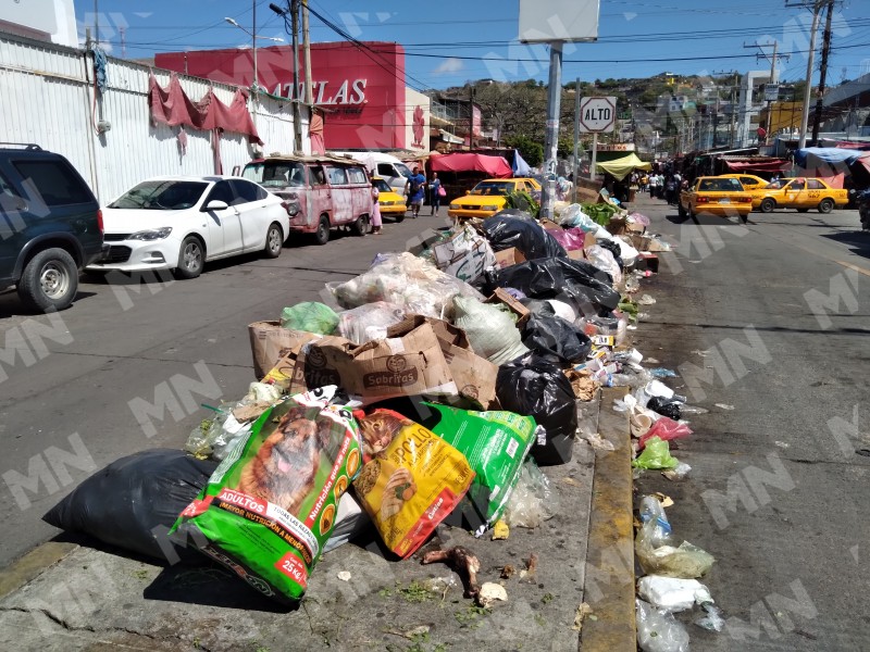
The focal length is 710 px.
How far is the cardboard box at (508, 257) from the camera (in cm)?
790.6
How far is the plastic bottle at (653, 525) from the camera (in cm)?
370.1
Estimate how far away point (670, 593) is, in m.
3.137
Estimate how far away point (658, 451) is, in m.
4.539
